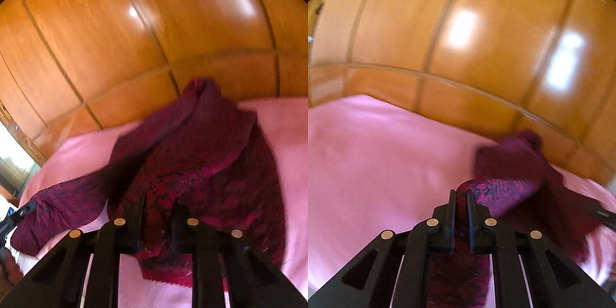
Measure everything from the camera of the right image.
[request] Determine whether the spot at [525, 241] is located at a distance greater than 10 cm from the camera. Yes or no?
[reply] no
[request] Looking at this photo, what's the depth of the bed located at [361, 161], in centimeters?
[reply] around 22.0 cm
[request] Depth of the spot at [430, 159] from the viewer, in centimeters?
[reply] around 32.0 cm
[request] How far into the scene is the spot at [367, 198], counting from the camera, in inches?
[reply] around 6.8 in
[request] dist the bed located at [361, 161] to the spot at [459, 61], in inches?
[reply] around 17.3 in
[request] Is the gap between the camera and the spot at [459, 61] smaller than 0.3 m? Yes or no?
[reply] no
